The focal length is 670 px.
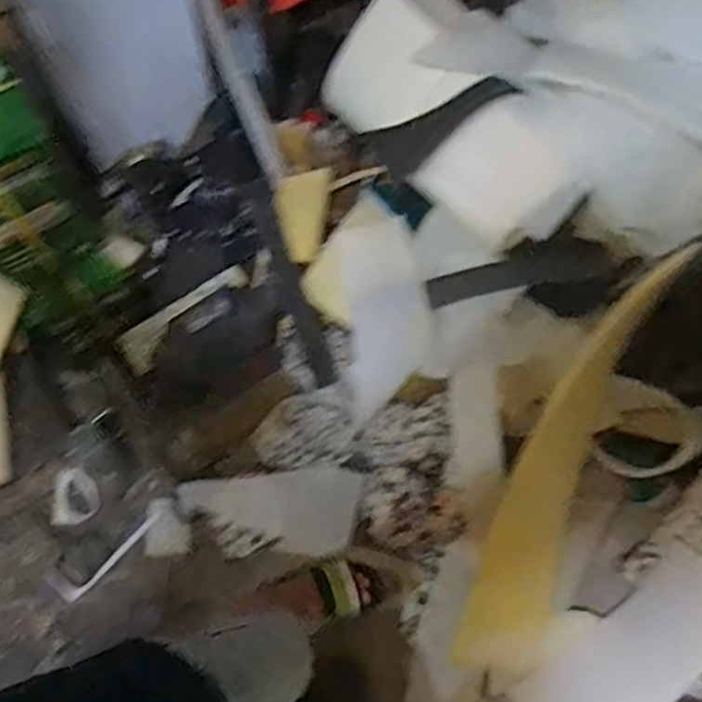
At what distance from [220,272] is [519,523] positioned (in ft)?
2.847

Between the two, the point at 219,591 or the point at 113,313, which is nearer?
the point at 219,591

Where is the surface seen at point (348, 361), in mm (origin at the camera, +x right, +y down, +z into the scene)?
(-6, 24, 1473)

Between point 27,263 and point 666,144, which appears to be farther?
point 27,263

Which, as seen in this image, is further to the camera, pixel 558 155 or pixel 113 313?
pixel 113 313

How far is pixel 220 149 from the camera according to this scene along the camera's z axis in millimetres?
1544

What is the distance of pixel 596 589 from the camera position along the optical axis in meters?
1.276

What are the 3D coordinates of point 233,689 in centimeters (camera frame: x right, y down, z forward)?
(-11.8, 34.1, 65.2)

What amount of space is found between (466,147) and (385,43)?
276 millimetres

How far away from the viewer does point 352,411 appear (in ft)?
4.717

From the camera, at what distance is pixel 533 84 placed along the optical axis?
124.6 centimetres

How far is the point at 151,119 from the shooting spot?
63.38 inches

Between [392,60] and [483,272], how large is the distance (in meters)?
0.468

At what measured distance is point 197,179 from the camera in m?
1.535

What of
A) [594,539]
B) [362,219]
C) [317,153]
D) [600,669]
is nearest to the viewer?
[600,669]

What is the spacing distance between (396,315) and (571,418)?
0.425 m

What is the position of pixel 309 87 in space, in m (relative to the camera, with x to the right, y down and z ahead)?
(-0.095, -0.598, 1.559)

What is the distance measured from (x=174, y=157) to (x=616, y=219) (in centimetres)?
95.2

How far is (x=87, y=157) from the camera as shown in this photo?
5.160 ft

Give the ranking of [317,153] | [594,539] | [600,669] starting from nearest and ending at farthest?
1. [600,669]
2. [594,539]
3. [317,153]

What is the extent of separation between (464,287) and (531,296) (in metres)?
0.190

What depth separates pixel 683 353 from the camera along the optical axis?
1.249 m

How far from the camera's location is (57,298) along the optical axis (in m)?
1.446
